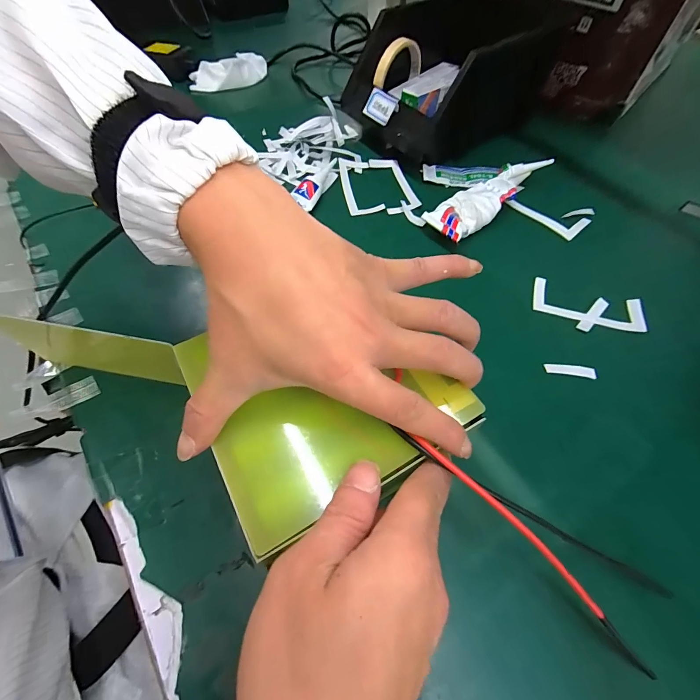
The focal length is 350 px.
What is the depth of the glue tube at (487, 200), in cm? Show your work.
Edge pixels: (437, 230), (552, 158)
True size ≈ 15.7 cm
Size in the image = √((552 - 437)² + (230 - 158)²) = 136 px
Depth = focal length · true size / size in the image = 350 · 15.7 / 136 = 40.4 cm
